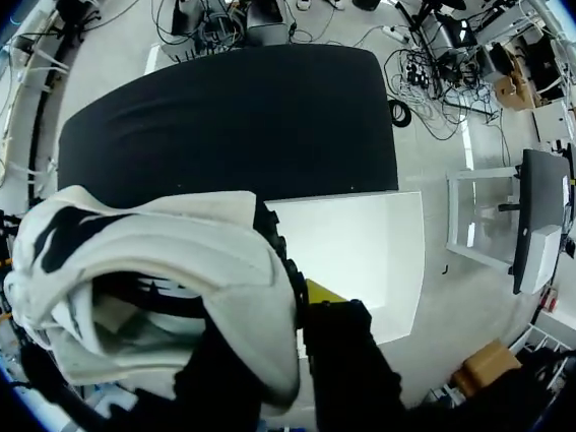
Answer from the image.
Euclidean distance the spot at pixel (x=460, y=136) to the white shoebox located at (x=352, y=250):
1.517 m
the spot at pixel (x=437, y=287) vs the white shoebox located at (x=352, y=250) farther:
the spot at pixel (x=437, y=287)
further back: the spot at pixel (x=246, y=147) or the spot at pixel (x=426, y=197):
the spot at pixel (x=426, y=197)
the spot at pixel (x=197, y=117) or the spot at pixel (x=414, y=173) farther away:
the spot at pixel (x=414, y=173)
the spot at pixel (x=460, y=136) depth:
1.155 m
